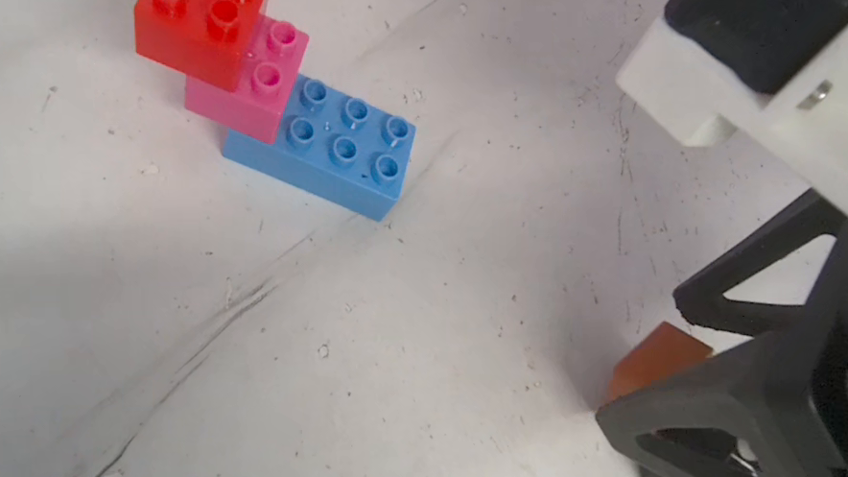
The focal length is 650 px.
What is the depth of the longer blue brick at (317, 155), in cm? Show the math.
Physical size: about 3.5 cm
Endpoints: (303, 189), (343, 94)
Apparent size = sqrt((343 - 303)^2 + (189 - 94)^2) = 103 px
Distance from the camera = focal length * physical size / apparent size = 650 * 3.5 / 103 = 22.1 cm
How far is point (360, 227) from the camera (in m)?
0.241
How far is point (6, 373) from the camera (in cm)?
19.1
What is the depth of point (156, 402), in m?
0.200
